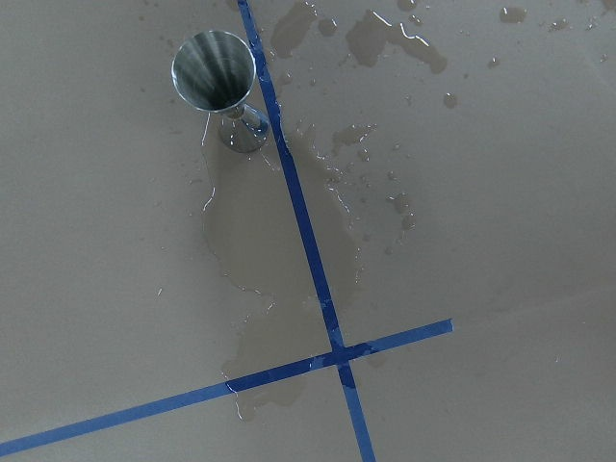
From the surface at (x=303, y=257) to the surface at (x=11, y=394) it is 0.262 m.
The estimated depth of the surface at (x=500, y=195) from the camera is 0.365 m.
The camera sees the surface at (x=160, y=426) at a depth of 0.358 m.
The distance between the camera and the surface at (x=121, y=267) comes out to 0.366 m.
